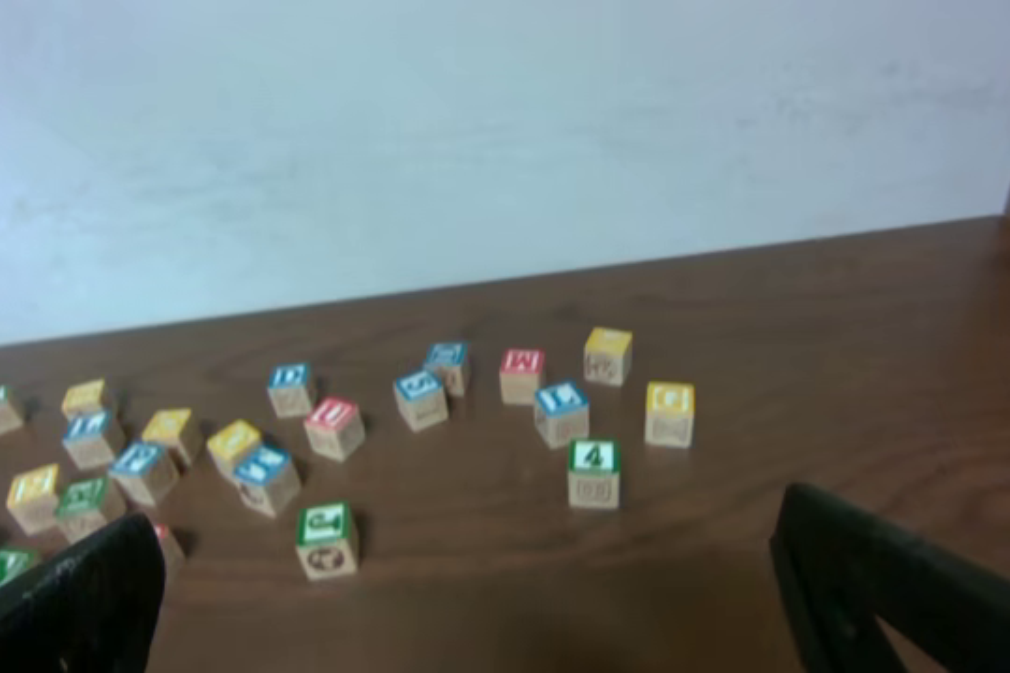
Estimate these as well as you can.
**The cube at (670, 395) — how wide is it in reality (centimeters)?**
Around 2.9 cm

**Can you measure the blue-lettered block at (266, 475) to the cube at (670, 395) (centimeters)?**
Around 27.4 cm

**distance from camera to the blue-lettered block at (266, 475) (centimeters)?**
Around 39.7 cm

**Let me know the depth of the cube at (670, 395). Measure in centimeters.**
Around 41.1 cm

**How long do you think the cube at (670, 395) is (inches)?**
Around 1.6 in

